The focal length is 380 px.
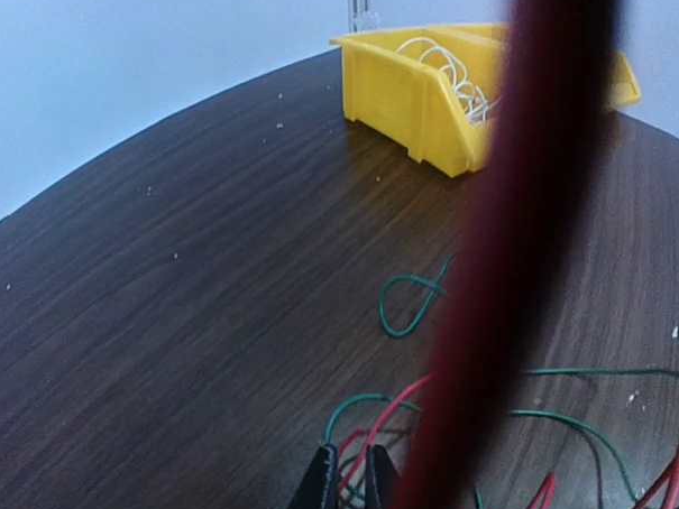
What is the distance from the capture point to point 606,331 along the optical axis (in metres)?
0.16

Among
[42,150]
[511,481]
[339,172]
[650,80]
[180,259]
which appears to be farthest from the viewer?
[650,80]

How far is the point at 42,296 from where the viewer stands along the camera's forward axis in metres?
0.20

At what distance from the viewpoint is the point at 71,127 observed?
1.108 feet

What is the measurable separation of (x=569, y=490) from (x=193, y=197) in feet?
0.95

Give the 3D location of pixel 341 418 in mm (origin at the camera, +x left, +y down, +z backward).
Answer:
(-1, 67, -145)

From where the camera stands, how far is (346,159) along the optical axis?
29.1cm

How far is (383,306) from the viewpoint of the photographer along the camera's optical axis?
0.18 metres

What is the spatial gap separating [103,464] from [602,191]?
369mm

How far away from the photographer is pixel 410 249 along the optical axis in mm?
214

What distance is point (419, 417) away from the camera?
14.1 cm

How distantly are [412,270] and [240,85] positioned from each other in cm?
38.8

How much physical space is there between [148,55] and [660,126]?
663 millimetres

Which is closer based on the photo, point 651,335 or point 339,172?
point 651,335

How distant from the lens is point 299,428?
0.468 feet

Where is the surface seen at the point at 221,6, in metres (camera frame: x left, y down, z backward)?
(0.159, -0.333, -0.415)

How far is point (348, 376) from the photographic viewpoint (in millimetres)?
159

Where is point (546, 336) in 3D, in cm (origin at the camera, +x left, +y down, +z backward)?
(-10.2, 4.0, -16.4)

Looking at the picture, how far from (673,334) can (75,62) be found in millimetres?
565

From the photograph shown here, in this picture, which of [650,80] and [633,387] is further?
[650,80]

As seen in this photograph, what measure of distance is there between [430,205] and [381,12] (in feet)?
1.77

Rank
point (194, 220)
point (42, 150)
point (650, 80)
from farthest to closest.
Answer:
point (650, 80)
point (42, 150)
point (194, 220)

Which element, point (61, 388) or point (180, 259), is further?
point (180, 259)
